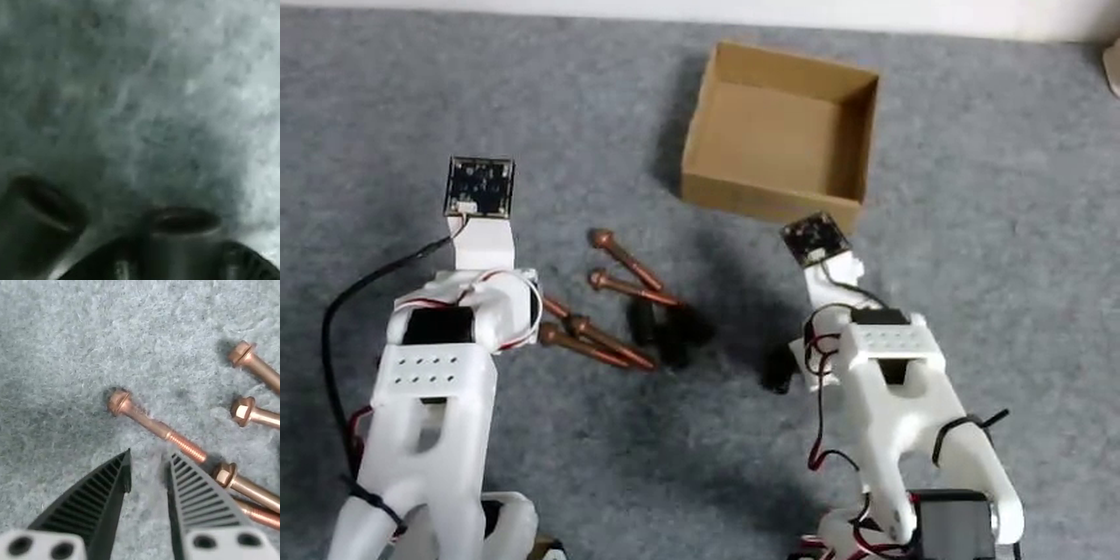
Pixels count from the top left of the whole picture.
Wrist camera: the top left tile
> Tell me the distance between the camera and the point at (x=221, y=162). Measure in metres. A rough figure will do. Just the number.
0.11
> Depth reading at the point at (x=204, y=101) in metres? A rough figure will do. Just the number.
0.11
> depth of the point at (x=232, y=196)
Measure in metres. A rough figure will do. Just the number.
0.11
> what is distance of the point at (x=113, y=48) to the camera
Measure in metres. A rough figure will do. Just the number.
0.11
> how far away is the point at (x=64, y=135) from the camera in this shot
Measure in metres. A rough figure will do. Just the number.
0.11
